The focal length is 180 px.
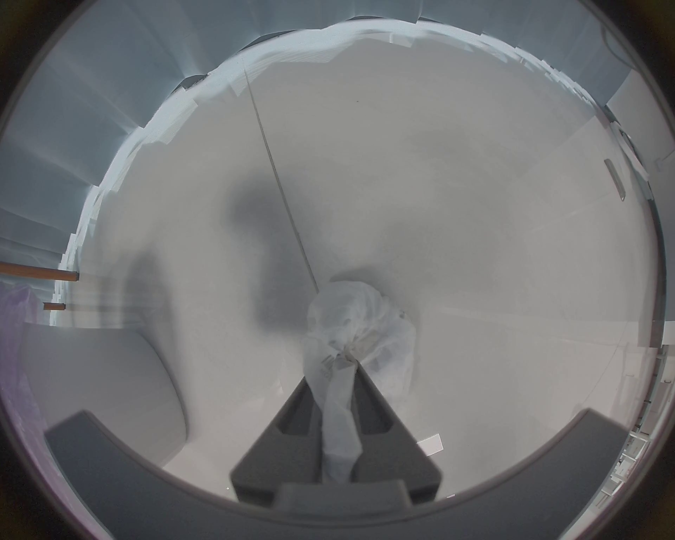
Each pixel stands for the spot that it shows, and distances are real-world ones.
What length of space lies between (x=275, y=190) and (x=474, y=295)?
204mm

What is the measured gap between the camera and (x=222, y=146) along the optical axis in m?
0.177

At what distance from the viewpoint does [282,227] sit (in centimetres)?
15.6

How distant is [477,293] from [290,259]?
0.164 meters

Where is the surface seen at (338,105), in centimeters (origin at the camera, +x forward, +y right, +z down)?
(16.7, 0.2, -19.4)

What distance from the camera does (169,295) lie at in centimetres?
16.0

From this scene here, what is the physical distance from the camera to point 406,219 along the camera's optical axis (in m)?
0.145

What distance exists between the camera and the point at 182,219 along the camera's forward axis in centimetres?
16.9

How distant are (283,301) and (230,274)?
0.198 ft

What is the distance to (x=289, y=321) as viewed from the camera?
145mm

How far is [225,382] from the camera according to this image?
5.59 inches

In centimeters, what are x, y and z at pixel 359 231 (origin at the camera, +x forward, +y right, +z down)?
(14.8, 1.8, -3.3)

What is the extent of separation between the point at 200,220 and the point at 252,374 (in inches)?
6.55

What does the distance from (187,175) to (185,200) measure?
4.0 cm

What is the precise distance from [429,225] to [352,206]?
0.068m

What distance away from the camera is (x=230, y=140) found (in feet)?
0.582

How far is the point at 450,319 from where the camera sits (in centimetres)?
13.4

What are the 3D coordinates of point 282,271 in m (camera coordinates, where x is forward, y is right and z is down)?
(0.151, -0.047, 0.001)
